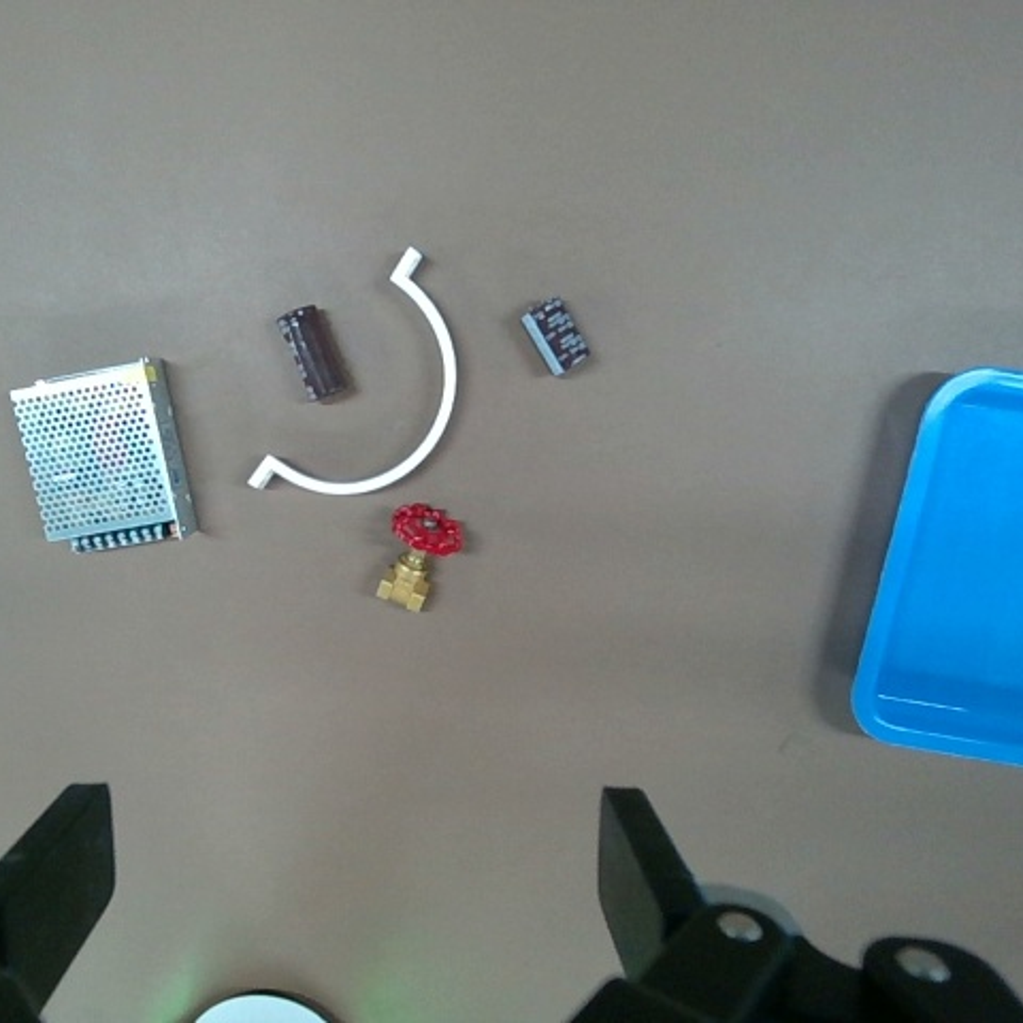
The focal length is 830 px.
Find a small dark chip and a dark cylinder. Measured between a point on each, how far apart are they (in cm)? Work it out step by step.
Small dark chip: at (555, 333), depth ≈ 54.8 cm
Dark cylinder: at (312, 352), depth ≈ 56.4 cm
Gap in the image plane ≈ 16.3 cm
Depth gap = 56.4 − 54.8 = 1.6 cm
Straight-line distance = √(gap in the image plane² + depth gap²) = √(16.3² + 1.6²) = 16.4 cm
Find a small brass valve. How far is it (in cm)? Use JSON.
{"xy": [416, 555], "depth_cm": 59.4}
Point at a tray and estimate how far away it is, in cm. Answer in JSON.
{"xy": [913, 642], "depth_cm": 59.3}
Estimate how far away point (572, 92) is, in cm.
54.7
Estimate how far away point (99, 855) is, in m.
0.146
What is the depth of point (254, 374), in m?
0.593
